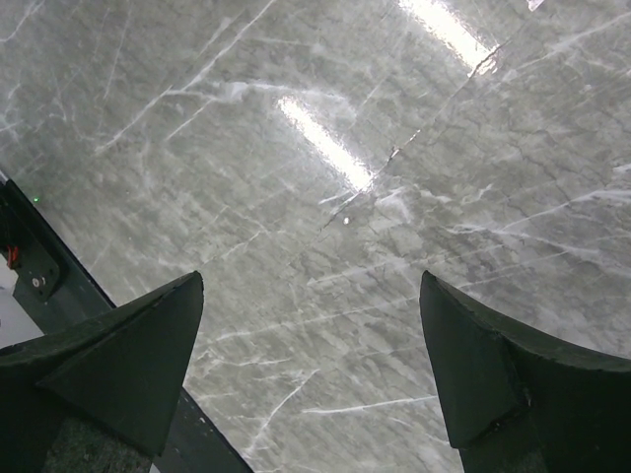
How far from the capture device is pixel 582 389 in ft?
0.180

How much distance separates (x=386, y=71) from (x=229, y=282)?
0.203 meters

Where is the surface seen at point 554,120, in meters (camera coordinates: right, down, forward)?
(0.122, -0.060, 0.203)

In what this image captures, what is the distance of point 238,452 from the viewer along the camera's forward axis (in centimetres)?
37.7

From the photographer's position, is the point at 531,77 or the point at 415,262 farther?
the point at 415,262

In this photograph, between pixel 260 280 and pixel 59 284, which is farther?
pixel 59 284

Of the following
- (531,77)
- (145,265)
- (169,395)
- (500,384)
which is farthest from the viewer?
(145,265)

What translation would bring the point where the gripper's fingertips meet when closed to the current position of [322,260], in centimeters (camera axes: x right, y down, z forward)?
(0.5, 0.1, 13.3)

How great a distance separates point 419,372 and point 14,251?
1.458 ft

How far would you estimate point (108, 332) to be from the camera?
0.088 m

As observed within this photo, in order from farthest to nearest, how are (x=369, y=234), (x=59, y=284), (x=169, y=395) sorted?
(x=59, y=284)
(x=369, y=234)
(x=169, y=395)

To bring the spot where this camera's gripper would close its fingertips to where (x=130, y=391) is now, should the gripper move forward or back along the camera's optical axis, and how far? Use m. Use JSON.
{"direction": "back", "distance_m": 0.055}

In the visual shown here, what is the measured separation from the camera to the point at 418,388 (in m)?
0.277

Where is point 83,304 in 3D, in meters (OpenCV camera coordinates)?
(-0.260, 0.076, 0.416)

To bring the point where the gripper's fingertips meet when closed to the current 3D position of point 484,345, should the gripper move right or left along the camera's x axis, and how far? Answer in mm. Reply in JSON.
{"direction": "right", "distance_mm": 42}

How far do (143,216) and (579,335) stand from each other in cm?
34.3

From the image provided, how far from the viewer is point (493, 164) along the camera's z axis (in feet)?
0.723

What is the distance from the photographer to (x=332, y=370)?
304 millimetres

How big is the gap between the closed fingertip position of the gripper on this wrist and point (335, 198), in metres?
0.125

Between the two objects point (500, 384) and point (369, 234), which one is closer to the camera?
point (500, 384)

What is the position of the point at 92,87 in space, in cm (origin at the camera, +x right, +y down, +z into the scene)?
(-20.0, -12.7, 33.2)

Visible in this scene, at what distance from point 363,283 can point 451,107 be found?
0.127m

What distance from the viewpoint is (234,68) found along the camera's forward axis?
0.271 m

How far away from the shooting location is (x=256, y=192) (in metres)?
0.290

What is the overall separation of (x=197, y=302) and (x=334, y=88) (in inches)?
6.52

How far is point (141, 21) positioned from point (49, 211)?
0.756 ft

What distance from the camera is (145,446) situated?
0.102 m
